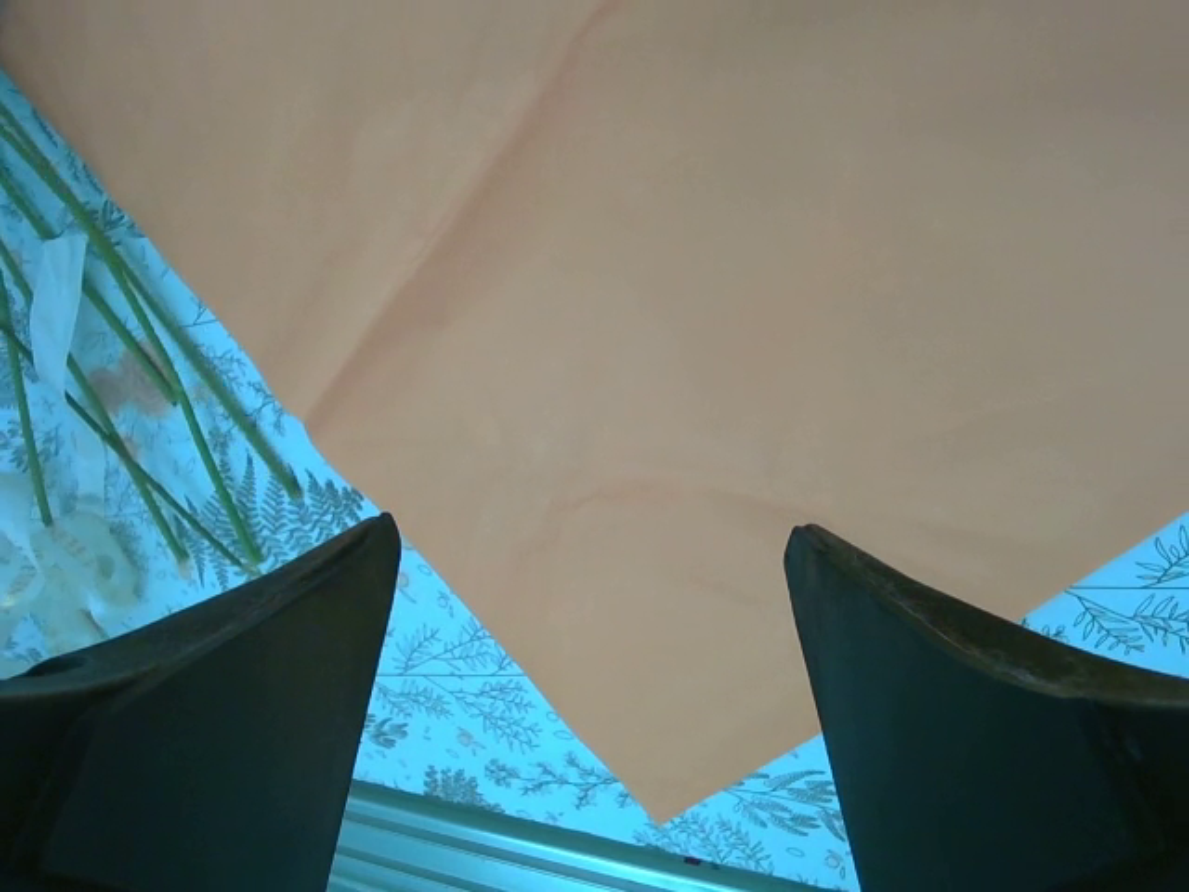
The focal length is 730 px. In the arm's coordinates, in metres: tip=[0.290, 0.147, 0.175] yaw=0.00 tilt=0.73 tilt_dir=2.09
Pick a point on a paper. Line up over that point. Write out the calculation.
Paper: pixel (60, 270)
Where the gripper would land: (760, 400)
Offset right in the image ≈ -0.390 m
Offset up in the image ≈ 0.049 m
Image right, in the arm's axes = (cos(yaw), sin(yaw)) = (cos(0.00), sin(0.00)) = (1.000, 0.000)
Image up, in the arm's axes = (-sin(yaw), cos(yaw)) = (0.000, 1.000)
Move = offset right × image right + offset up × image up = -0.390 × (1.000, 0.000) + 0.049 × (0.000, 1.000) = (-0.390, 0.049) m
Target = tip + move = (0.290, 0.147) + (-0.390, 0.049) = (-0.100, 0.196) m
Distance to move = √((-0.390)² + 0.049²) = 0.393 m
Lined up before the move (within 0.02 m)? 0.393 ≥ 0.02, so no
